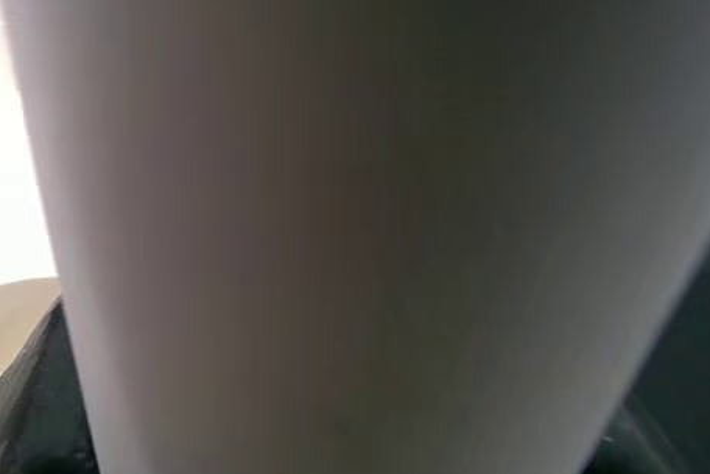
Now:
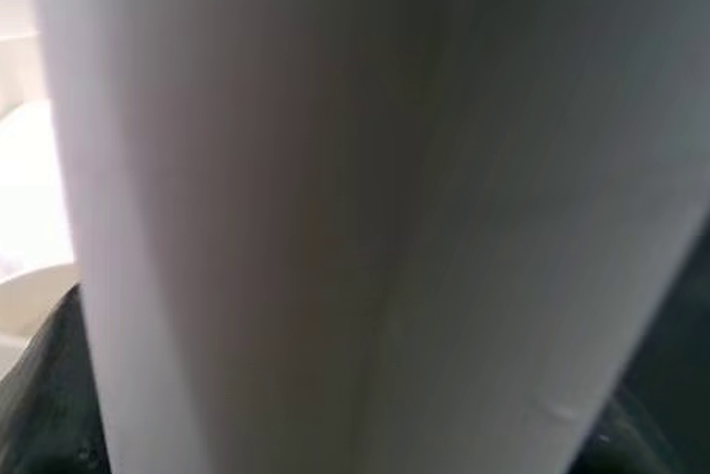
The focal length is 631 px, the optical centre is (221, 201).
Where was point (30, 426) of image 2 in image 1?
on the gripper
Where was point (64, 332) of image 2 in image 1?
on the gripper
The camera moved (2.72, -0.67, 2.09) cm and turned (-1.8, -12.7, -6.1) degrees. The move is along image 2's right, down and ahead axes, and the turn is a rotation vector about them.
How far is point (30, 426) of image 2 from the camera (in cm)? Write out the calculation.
In image 1: it moves with the camera, so can't triangulate
Depth ≈ 6.0 cm
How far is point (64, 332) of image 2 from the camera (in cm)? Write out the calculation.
In image 1: it moves with the camera, so can't triangulate
Depth ≈ 6.9 cm
